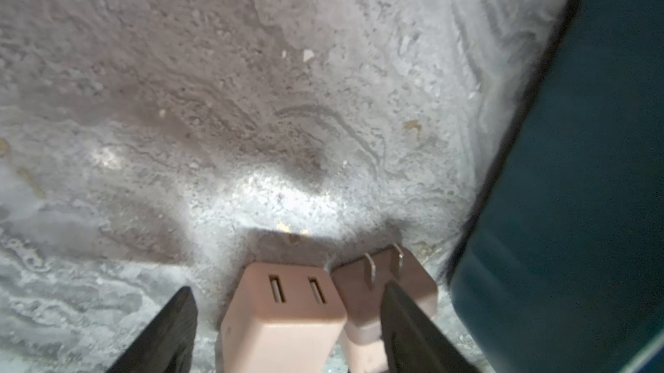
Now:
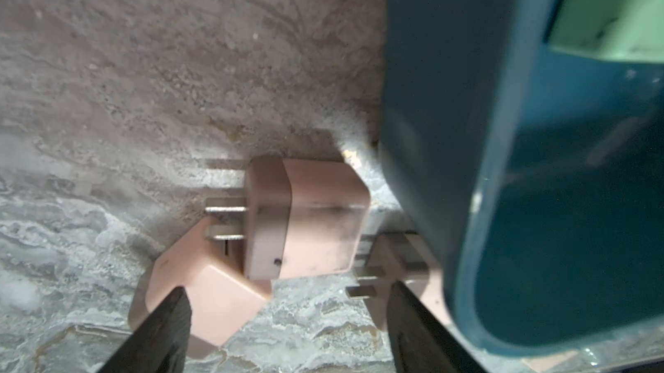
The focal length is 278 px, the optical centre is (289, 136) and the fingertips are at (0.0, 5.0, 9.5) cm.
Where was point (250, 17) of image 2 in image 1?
[347, 148]
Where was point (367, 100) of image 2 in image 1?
[408, 222]
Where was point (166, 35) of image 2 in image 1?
[273, 150]
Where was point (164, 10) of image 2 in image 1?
[280, 130]
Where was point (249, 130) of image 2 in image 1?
[309, 234]
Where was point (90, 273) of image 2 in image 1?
[98, 353]
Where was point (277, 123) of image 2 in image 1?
[334, 231]
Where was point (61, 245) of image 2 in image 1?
[79, 325]
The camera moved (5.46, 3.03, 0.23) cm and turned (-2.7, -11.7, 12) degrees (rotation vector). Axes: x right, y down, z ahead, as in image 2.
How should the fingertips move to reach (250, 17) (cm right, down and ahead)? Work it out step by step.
In image 1: (347, 148)
Lens distortion: small
With the camera's turn undone = (347, 148) rotated by (2.7, 11.7, -12) degrees = (409, 116)
Disparity in x = 409 - 250 = 159 px
Pixels from centre = 409 - 289 = 120 px
Depth = (focal length * move right - pixels from centre * move ahead) / disparity = (278 * 5.46 - 120 * 0.23) / 159 = (1517.88 - 27.6) / 159 = 1490.28 / 159 = 9.4 cm
Right of the camera ~ -1.3 cm
Down from the camera ~ -3.8 cm
Offset = (right, down, depth) - fingertips = (-1.3, -3.8, 9.4) - (0.0, 5.0, 9.5) = (-1.3, -8.8, -0.1) cm
Would the fingertips close on that exact spot? no
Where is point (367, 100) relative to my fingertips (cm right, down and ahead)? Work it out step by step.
In image 1: (408, 222)
Lens distortion: small
With the camera's turn undone = (408, 222) rotated by (2.7, 11.7, -12) degrees = (497, 182)
Disparity in x = 497 - 367 = 130 px
Pixels from centre = 497 - 289 = 208 px
Depth = (focal length * move right - pixels from centre * move ahead) / disparity = (278 * 5.46 - 208 * 0.23) / 130 = (1517.88 - 47.84) / 130 = 1470.04 / 130 = 11.3 cm
Right of the camera = (x - centre x) * depth / focal length = (367 - 289) * 11.3 / 278 = 3.2 cm
Down from the camera = (y - centre y) * depth / focal length = (100 - 136) * 11.3 / 278 = -1.5 cm
Offset = (right, down, depth) - fingertips = (3.2, -1.5, 11.3) - (0.0, 5.0, 9.5) = (3.2, -6.5, 1.8) cm
Would the fingertips close on that exact spot? no
